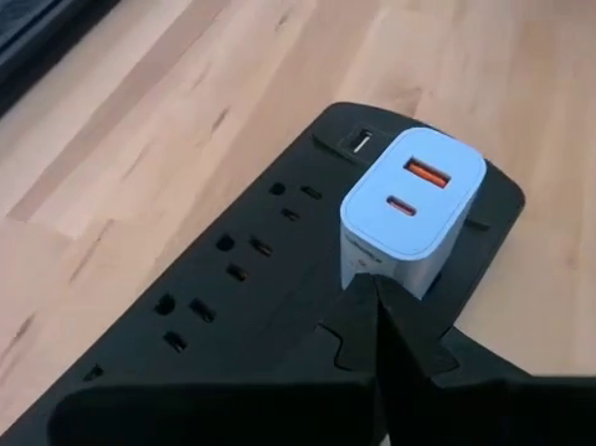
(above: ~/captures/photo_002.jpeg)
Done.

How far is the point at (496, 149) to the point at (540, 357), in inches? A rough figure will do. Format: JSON {"value_in": 4}
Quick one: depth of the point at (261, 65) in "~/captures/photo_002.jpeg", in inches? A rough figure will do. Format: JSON {"value_in": 10}
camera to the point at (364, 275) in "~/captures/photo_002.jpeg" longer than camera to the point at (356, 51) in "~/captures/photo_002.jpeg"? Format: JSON {"value": false}
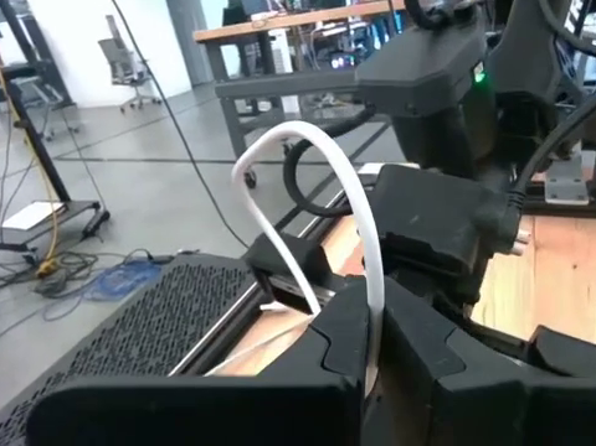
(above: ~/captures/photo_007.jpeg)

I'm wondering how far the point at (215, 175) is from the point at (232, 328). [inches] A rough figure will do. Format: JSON {"value_in": 110}
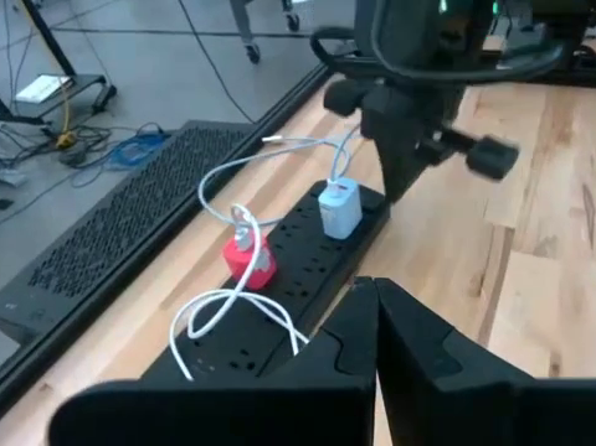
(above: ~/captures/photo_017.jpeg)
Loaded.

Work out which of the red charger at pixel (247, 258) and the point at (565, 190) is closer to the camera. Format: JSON {"value": "red charger at pixel (247, 258)"}
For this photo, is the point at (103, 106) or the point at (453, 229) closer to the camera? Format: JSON {"value": "point at (453, 229)"}
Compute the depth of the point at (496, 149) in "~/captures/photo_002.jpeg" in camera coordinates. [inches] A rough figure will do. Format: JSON {"value_in": 8}
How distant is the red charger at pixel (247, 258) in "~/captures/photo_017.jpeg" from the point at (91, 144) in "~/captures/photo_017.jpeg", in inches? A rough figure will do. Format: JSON {"value_in": 92}
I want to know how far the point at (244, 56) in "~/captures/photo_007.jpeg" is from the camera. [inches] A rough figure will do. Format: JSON {"value_in": 101}
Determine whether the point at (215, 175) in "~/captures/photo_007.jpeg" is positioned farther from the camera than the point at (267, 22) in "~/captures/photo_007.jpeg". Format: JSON {"value": true}
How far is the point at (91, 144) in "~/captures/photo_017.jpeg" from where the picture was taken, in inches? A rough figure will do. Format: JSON {"value_in": 93}
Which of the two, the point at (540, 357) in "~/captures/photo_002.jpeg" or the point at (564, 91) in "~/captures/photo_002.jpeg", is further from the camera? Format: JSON {"value": "point at (564, 91) in \"~/captures/photo_002.jpeg\""}
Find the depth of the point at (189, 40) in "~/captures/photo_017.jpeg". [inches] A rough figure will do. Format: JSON {"value_in": 132}
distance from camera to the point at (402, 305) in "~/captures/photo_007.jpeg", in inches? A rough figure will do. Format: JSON {"value_in": 3}
